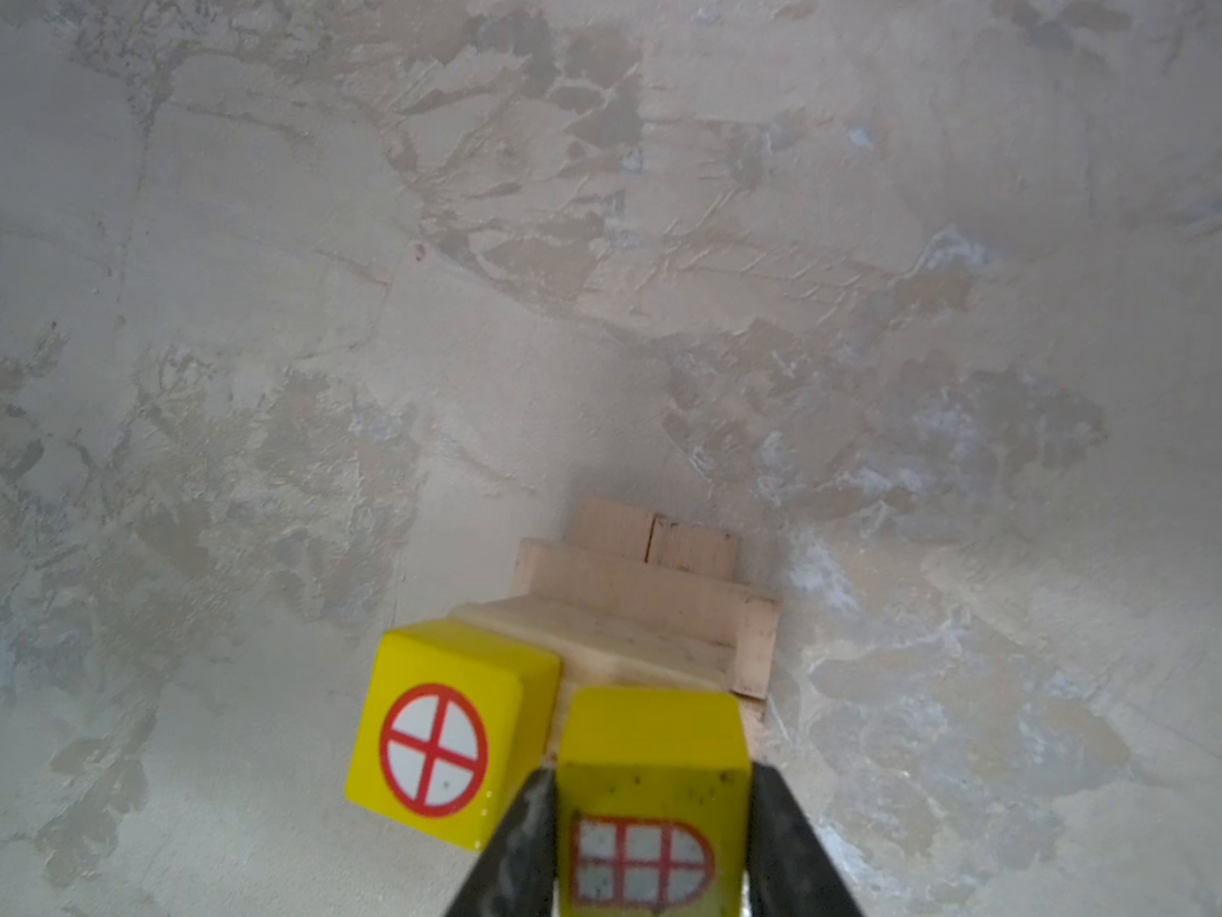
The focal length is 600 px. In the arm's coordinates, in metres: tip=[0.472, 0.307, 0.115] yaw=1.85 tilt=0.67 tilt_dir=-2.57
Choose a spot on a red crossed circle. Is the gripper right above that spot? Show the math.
Red crossed circle: pixel (447, 700)
Spot straight below the gripper: (646, 811)
Offset right in the picture ≈ -0.035 m
Offset up in the picture ≈ 0.014 m
Picture right, in the arm's axes = (cos(yaw), sin(yaw)) = (cos(1.85), sin(1.85)) = (-0.276, 0.961)
Picture up, in the arm's axes = (-sin(yaw), cos(yaw)) = (-0.961, -0.276)
Move = offset right × picture right + offset up × picture up = -0.035 × (-0.276, 0.961) + 0.014 × (-0.961, -0.276) = (-0.004, -0.037) m
Target = tip + move = (0.472, 0.307) + (-0.004, -0.037) = (0.468, 0.270) m
Distance to move = √((-0.004)² + (-0.037)²) = 0.037 m
Lined up (within 0.02 m)? 0.037 ≥ 0.02, so no
